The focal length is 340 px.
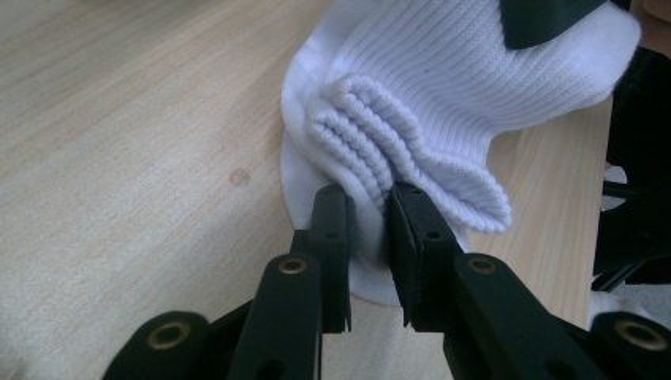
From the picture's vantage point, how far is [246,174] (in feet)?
0.35

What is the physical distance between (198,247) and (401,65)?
72mm

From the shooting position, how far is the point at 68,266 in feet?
0.26

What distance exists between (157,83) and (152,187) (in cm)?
3.5

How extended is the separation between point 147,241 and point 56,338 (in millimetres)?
27

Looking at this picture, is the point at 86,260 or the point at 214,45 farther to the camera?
the point at 214,45

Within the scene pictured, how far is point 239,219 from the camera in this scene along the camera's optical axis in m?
0.10

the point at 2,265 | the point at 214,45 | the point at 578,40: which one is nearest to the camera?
the point at 2,265

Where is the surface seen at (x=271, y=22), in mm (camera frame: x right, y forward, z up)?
(-26, 135, 66)

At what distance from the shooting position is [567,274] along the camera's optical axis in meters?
0.16

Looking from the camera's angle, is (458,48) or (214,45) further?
(214,45)

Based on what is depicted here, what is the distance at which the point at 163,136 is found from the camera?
101mm

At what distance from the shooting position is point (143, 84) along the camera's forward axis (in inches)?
4.09

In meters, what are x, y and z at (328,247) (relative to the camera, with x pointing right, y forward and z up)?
(-0.002, 0.067, -0.011)

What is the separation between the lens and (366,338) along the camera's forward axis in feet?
0.34

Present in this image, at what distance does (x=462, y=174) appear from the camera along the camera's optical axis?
9.2 cm

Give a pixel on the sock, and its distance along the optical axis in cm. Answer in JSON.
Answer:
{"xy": [442, 95], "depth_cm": 9.0}

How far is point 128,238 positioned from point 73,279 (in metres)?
0.01
